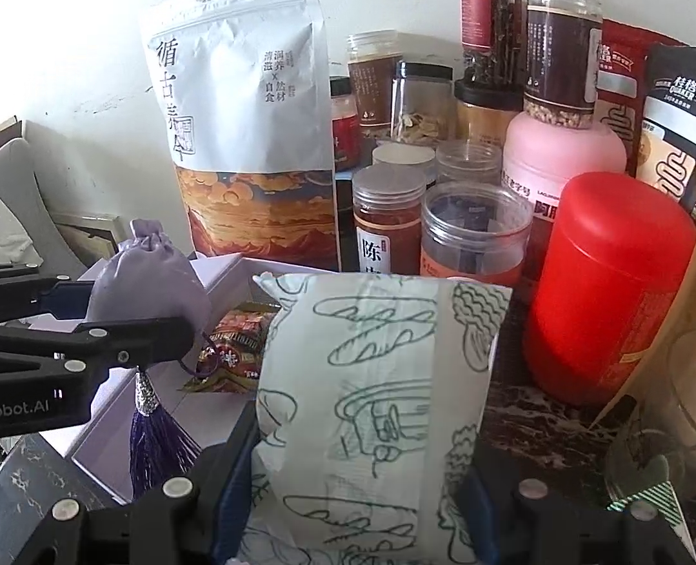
Query: Which is nearer to us in this shot, the surface at (x=570, y=459) or the pouch near (x=142, y=284)?
Result: pouch near (x=142, y=284)
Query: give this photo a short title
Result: robot grippers among jars and packets
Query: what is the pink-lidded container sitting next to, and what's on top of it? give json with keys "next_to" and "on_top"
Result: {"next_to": "red container", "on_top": "clear jar with a dark label"}
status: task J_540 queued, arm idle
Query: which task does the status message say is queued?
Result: J_540
Query: Distance of the pale green printed snack packet near (x=375, y=401) from the lens, in centimetres? Just the number.
Result: 8.6
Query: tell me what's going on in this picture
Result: black robot grippers are at work over a cluttered dark marbled surface, with one holding a packet printed with bread drawings, another by a small purple drawstring pouch, and jars and food bags behind them.
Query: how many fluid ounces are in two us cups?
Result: 16 fluid ounces
Query: how far behind the surface at (x=463, y=266), depth-wise, is the surface at (x=359, y=106), in centimetres? Just the number.
Result: 12.5
